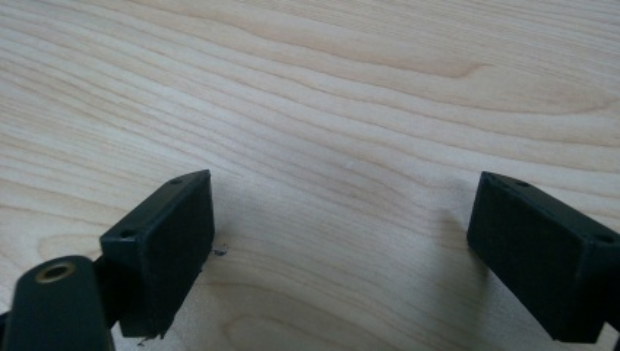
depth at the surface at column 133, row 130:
12 cm
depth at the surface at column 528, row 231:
7 cm
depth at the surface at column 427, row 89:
13 cm
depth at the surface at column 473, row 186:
11 cm
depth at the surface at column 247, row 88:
13 cm
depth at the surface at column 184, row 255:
7 cm
